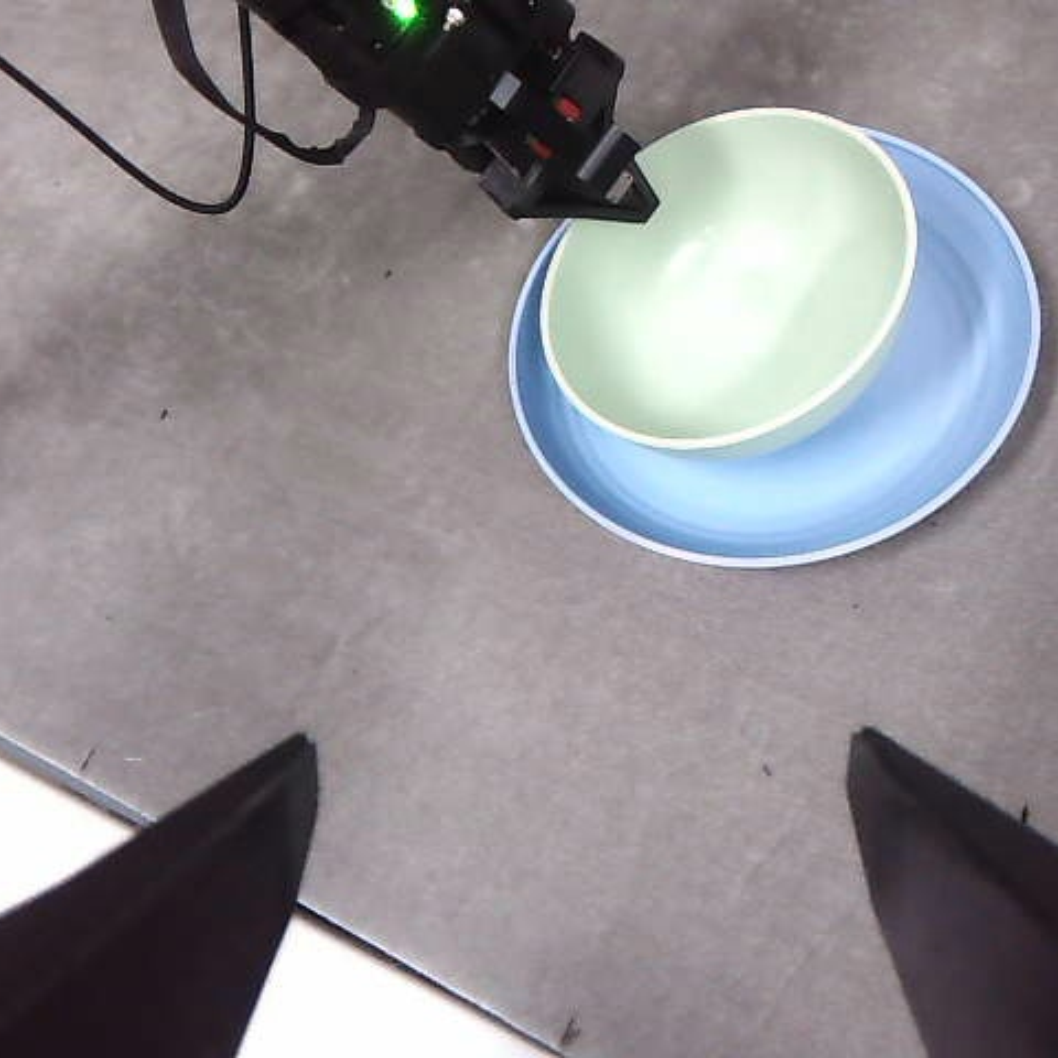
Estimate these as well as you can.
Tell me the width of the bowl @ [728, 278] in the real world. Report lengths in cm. around 13.7 cm
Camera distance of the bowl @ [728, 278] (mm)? around 411 mm
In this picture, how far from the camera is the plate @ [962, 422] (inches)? around 14.5 in
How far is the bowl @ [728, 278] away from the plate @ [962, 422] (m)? around 0.111 m
